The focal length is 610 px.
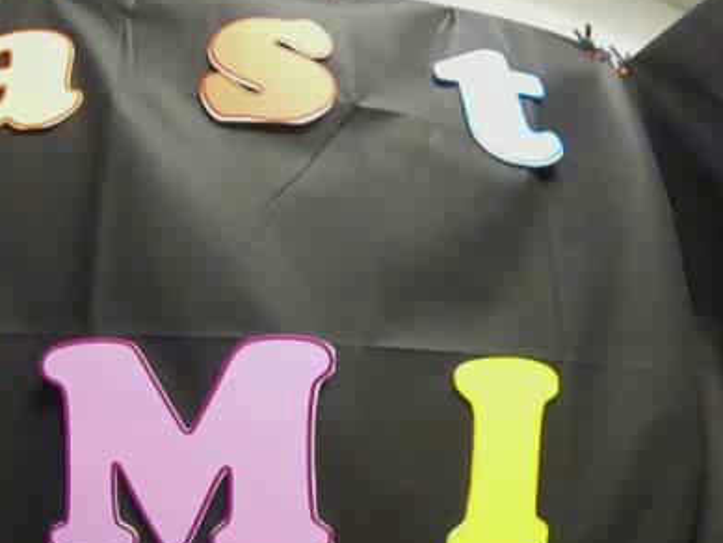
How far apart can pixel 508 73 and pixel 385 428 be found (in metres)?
0.802

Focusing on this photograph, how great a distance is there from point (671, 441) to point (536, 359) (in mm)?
318

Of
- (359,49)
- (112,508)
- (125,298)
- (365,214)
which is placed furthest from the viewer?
(359,49)

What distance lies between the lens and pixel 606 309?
0.925 m

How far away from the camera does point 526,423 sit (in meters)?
0.798

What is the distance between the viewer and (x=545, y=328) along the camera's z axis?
2.852 ft

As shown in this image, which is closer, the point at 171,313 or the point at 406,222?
the point at 171,313

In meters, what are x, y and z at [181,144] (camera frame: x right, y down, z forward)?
(-0.242, -0.215, 0.809)

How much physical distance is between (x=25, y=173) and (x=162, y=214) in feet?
0.695

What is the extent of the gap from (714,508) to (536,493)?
0.379 m

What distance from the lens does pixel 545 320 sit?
874 millimetres

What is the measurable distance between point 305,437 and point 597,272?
1.902ft

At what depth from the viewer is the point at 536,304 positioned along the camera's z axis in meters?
0.880

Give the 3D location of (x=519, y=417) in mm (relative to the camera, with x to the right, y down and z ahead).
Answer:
(228, 217, 797)

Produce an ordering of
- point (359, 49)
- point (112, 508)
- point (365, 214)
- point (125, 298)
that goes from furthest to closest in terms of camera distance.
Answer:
point (359, 49) → point (365, 214) → point (125, 298) → point (112, 508)

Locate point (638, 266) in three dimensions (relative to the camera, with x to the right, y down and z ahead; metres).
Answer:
(0.496, -0.039, 0.990)

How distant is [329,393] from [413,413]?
117 mm

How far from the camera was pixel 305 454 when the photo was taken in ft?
2.272

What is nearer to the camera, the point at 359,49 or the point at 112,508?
the point at 112,508

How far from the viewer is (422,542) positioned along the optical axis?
0.704 m

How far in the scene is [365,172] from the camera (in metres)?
0.878

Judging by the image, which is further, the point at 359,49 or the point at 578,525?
the point at 359,49

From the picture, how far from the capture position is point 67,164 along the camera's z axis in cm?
74.9
